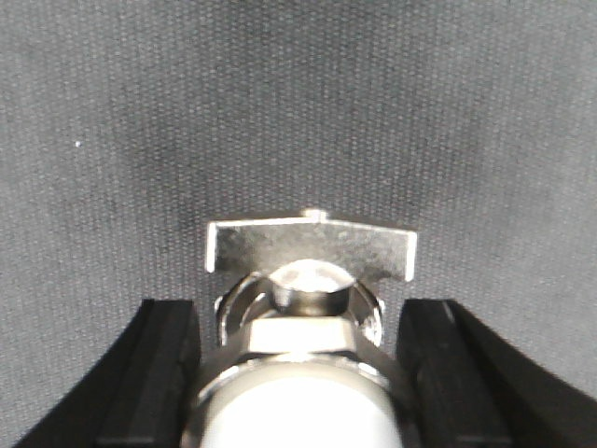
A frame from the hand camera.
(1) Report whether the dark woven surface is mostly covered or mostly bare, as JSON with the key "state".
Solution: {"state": "mostly bare"}
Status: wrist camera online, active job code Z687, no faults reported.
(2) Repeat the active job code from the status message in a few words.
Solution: Job code Z687
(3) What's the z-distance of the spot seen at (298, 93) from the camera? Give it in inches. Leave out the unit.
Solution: 5.9
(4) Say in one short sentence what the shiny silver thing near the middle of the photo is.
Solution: It looks like a metal fitting with a flat bar across its top and a rounded part below.
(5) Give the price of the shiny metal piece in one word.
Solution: Unknown
